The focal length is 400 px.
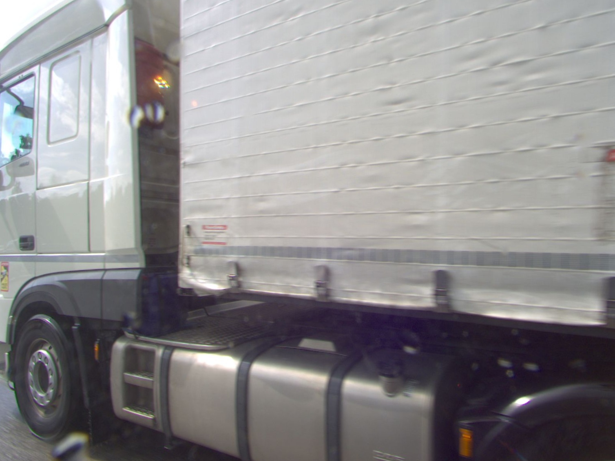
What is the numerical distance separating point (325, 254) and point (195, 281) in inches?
43.1

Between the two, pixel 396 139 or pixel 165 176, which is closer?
pixel 396 139

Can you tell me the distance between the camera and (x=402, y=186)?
148 centimetres

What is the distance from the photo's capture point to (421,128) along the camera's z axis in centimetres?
148

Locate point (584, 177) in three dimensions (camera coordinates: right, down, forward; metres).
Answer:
(0.85, -0.16, 1.20)

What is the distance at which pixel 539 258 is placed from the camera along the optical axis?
140 centimetres

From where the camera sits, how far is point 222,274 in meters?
2.14

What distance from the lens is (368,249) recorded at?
5.68 ft

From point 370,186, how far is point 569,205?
2.27ft

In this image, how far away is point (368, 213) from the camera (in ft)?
5.28

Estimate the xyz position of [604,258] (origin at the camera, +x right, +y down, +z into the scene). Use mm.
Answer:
(1019, 93, 1328)

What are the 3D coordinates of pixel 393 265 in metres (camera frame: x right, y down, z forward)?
(0.33, 0.13, 1.51)

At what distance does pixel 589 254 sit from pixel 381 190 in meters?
0.73

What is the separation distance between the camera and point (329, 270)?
1665 millimetres

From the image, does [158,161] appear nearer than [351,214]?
No

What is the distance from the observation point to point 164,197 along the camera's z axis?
8.41 feet

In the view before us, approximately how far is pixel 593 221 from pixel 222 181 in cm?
167

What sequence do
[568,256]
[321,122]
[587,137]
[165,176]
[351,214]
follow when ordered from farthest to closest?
[165,176] → [321,122] → [351,214] → [568,256] → [587,137]

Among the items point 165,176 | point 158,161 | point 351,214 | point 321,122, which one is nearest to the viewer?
point 351,214

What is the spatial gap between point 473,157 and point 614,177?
42 centimetres

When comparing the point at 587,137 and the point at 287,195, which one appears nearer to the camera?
the point at 587,137

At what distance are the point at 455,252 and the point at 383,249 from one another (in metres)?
0.28

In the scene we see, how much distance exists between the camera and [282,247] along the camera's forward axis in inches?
76.0
